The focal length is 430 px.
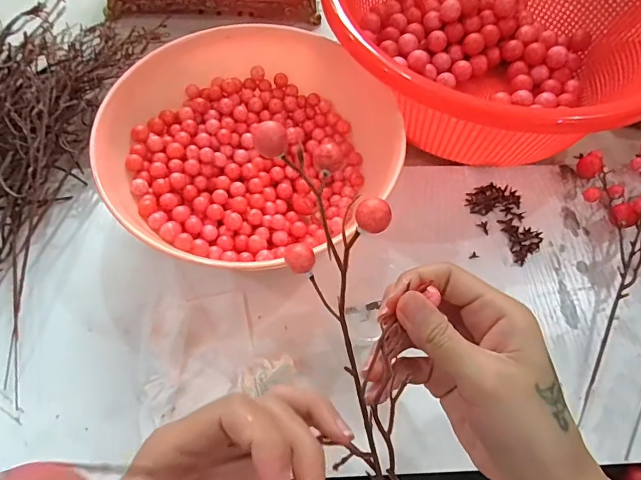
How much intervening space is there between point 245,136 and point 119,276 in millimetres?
169

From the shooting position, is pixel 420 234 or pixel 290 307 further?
pixel 420 234

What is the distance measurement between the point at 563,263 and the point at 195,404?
0.341m

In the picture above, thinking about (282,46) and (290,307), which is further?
(282,46)

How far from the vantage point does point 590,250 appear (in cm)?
40.2

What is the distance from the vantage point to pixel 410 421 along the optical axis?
32.1 centimetres

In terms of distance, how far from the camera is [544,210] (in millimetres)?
420

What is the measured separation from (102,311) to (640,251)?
1.519 feet

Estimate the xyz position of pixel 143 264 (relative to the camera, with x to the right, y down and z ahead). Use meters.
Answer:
(-0.156, 0.022, 0.378)

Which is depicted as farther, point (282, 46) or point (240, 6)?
point (240, 6)

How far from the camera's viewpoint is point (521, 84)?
0.480 meters

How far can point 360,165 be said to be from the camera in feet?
1.347

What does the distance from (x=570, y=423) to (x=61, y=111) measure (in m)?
0.454

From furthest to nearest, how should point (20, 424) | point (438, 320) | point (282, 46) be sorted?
point (282, 46) → point (20, 424) → point (438, 320)

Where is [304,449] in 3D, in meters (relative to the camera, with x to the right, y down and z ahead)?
(-0.006, 0.083, 0.170)

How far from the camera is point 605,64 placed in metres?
0.466

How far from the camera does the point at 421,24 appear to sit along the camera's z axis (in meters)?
0.496

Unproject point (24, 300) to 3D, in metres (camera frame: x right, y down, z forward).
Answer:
(-0.243, 0.050, 0.354)

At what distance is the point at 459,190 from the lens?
42.9 centimetres

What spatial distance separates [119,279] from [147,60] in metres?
0.194

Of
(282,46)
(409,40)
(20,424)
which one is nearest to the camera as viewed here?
(20,424)

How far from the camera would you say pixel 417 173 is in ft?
1.419

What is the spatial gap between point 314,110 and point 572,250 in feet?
0.923
